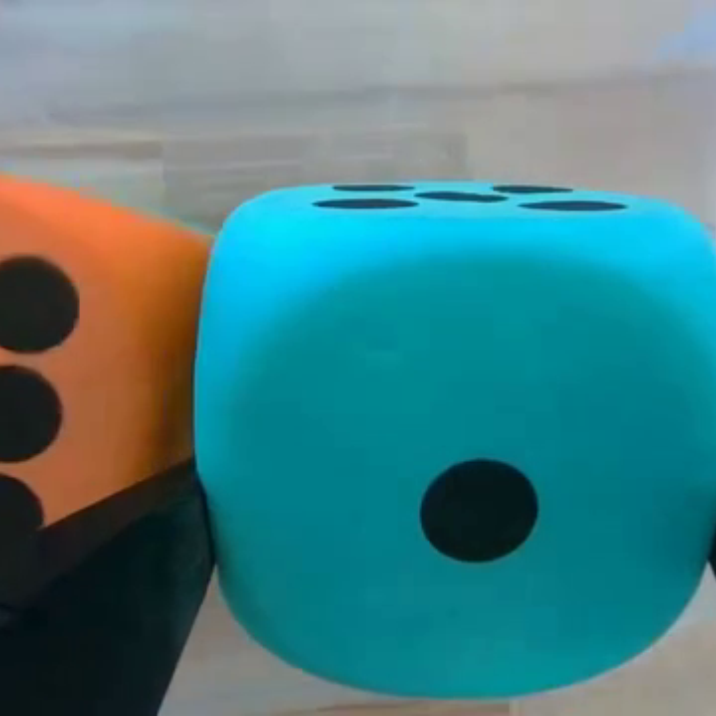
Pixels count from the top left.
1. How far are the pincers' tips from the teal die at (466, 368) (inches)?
1.2
